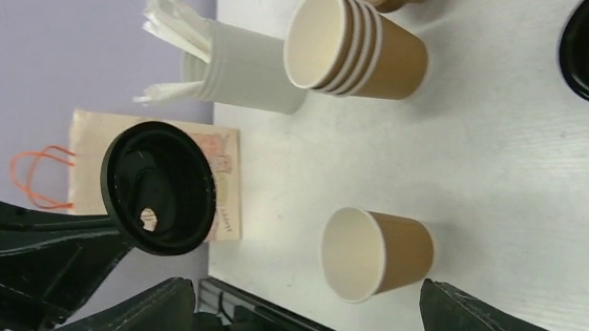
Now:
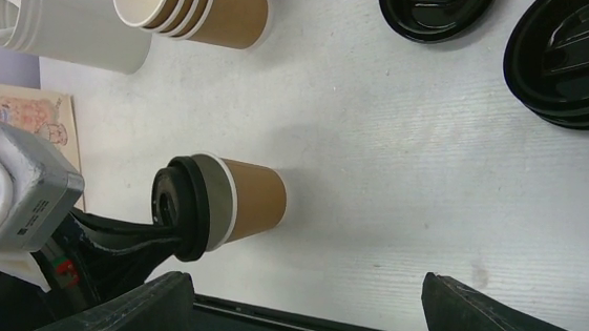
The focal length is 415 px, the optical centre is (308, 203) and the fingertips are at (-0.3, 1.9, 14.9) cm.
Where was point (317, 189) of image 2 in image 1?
[468, 247]
